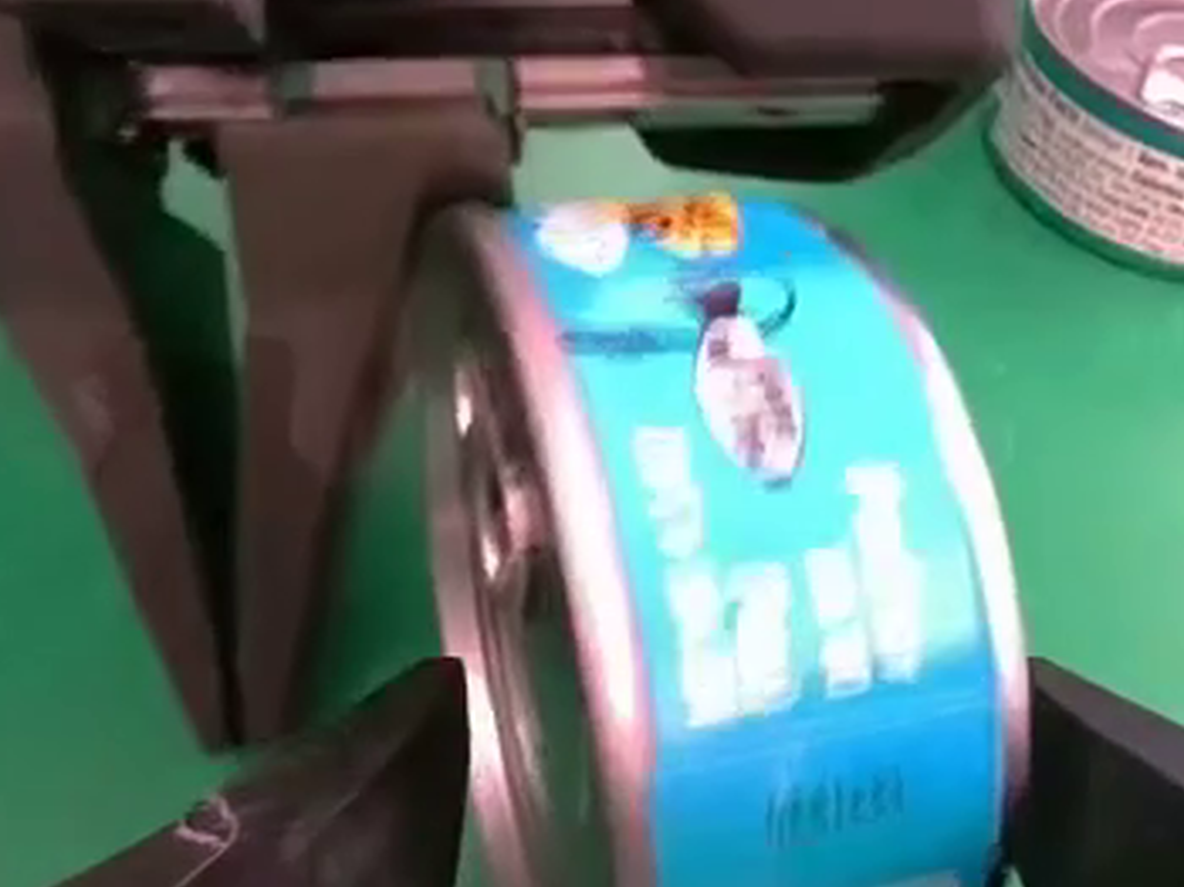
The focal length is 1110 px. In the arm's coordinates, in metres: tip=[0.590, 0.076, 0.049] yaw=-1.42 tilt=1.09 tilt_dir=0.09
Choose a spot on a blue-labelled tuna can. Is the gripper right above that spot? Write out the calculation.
Blue-labelled tuna can: at (739, 634)
Going straight down, the gripper lands at: (757, 713)
Gap right in the picture ≈ -0.008 m
Gap up in the picture ≈ -0.014 m, after correcting for the viewing angle (in raw pixels, the point is above the landing spot)
Picture right, in the arm's axes = (cos(yaw), sin(yaw)) = (cos(-1.42), sin(-1.42)) = (0.150, -0.989)
Picture up, in the arm's axes = (-sin(yaw), cos(yaw)) = (0.989, 0.150)
Move = gap right × picture right + gap up × picture up = -0.008 × (0.150, -0.989) + (-0.014) × (0.989, 0.150) = (-0.015, 0.006) m
Target = tip + move = (0.590, 0.076) + (-0.015, 0.006) = (0.575, 0.082) m
Distance to move = √((-0.015)² + 0.006²) = 0.016 m
Lined up (within 0.02 m)? 0.016 < 0.02, so yes
